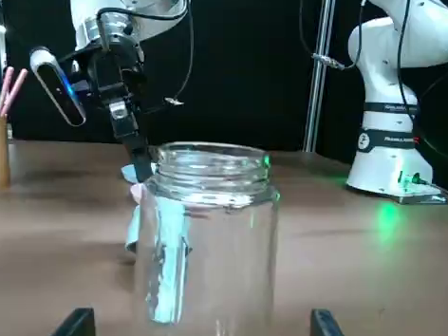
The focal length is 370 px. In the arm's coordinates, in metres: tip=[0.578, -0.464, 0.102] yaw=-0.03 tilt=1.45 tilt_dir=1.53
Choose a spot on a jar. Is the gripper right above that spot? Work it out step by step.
Jar: pixel (210, 276)
Where the gripper would land: (205, 314)
Gap right in the picture ≈ 0.001 m
Gap up in the picture ≈ -0.004 m
Picture right, in the arm's axes = (cos(yaw), sin(yaw)) = (cos(-0.03), sin(-0.03)) = (1.000, -0.030)
Picture up, in the arm's axes = (-sin(yaw), cos(yaw)) = (0.030, 1.000)
Move = gap right · picture right + gap up · picture up = 0.001 · (1.000, -0.030) + (-0.004) · (0.030, 1.000) = (0.001, -0.004) m
Target = tip + move = (0.578, -0.464) + (0.001, -0.004) = (0.579, -0.468) m
Length of the move = √(0.001² + (-0.004)²) = 0.004 m
Lined up (within 0.02 m)? 0.004 < 0.02, so yes
